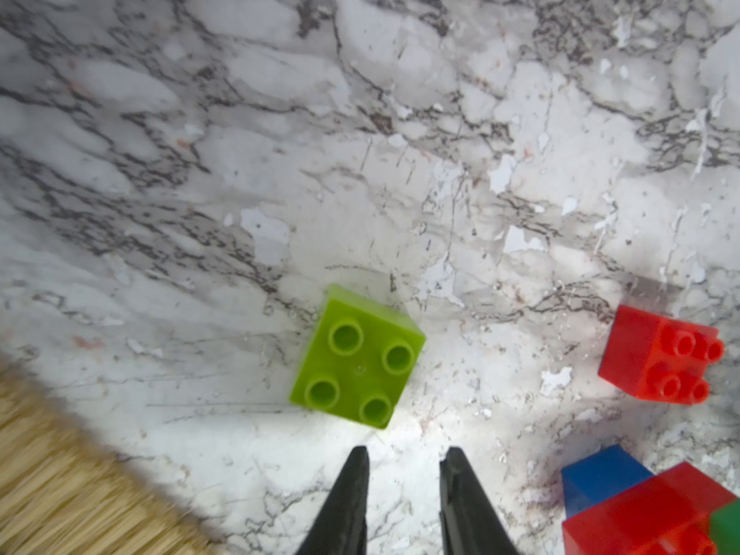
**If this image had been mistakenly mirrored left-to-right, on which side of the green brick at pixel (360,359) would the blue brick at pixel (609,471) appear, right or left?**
Left

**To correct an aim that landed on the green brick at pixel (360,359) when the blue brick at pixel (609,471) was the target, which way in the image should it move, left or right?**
Right

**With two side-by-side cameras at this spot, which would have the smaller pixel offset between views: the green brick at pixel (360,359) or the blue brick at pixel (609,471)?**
The blue brick

